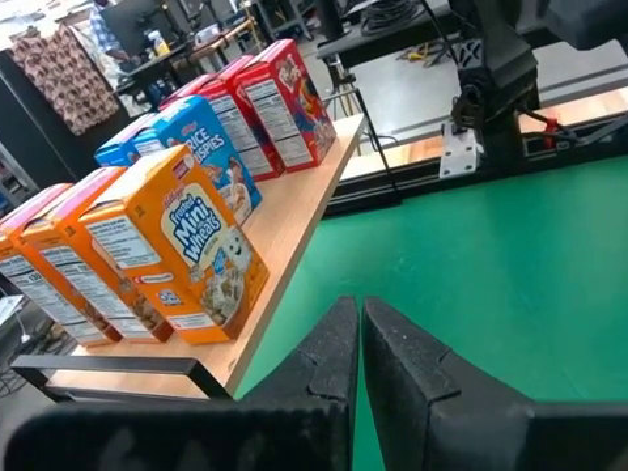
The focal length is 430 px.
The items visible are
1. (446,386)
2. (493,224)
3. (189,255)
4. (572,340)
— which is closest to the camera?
(446,386)

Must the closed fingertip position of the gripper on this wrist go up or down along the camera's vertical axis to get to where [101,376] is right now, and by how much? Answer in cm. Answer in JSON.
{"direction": "down", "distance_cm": 8.9}

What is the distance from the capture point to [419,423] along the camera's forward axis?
0.061m

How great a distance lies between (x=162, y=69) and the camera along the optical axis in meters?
3.815

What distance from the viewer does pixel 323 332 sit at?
82 mm

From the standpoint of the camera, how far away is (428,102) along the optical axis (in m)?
3.079

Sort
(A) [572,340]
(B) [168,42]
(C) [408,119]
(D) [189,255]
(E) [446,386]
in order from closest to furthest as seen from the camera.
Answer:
(E) [446,386] → (D) [189,255] → (A) [572,340] → (C) [408,119] → (B) [168,42]

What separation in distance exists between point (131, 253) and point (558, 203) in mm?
451

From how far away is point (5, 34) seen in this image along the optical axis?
4.716 m

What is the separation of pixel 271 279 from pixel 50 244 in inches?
6.08

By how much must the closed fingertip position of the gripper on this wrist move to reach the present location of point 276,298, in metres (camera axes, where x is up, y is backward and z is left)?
(-0.029, -0.218, 0.040)

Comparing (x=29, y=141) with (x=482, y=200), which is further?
(x=29, y=141)

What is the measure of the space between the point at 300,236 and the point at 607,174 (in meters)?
0.375

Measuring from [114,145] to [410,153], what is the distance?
474 millimetres

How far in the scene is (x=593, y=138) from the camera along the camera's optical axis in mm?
505

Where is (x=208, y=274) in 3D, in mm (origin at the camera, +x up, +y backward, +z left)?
(-26, -281, 69)

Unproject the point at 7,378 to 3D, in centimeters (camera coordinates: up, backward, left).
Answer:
(-80.8, -238.2, 172.8)

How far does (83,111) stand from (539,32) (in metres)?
5.435

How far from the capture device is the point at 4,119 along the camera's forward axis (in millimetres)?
4435

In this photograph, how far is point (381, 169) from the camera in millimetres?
688

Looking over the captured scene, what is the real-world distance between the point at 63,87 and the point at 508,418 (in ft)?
19.516

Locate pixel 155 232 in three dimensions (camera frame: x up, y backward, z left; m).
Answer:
(0.002, -0.248, 0.092)

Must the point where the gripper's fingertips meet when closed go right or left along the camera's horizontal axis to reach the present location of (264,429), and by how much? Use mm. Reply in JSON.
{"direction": "left", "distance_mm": 16}

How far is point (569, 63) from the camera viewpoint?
2476mm

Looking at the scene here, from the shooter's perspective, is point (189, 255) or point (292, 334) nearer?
point (189, 255)

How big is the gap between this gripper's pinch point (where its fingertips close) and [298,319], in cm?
41.7

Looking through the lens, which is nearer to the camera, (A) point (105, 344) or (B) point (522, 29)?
(A) point (105, 344)
